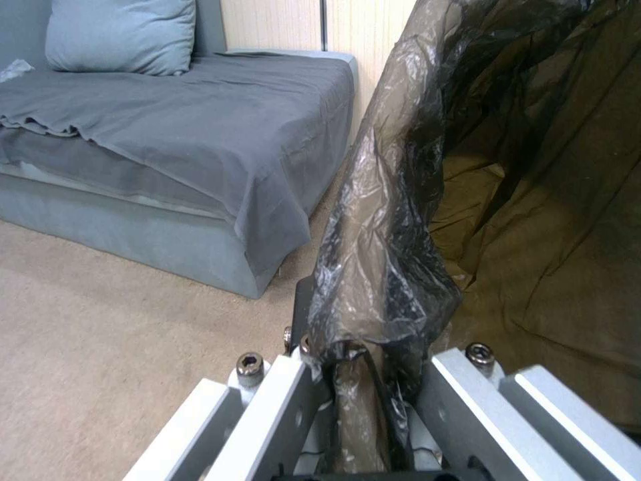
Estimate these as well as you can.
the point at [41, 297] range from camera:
81.4 centimetres.
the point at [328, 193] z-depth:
111.1 centimetres.
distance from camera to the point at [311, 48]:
122.8 centimetres.
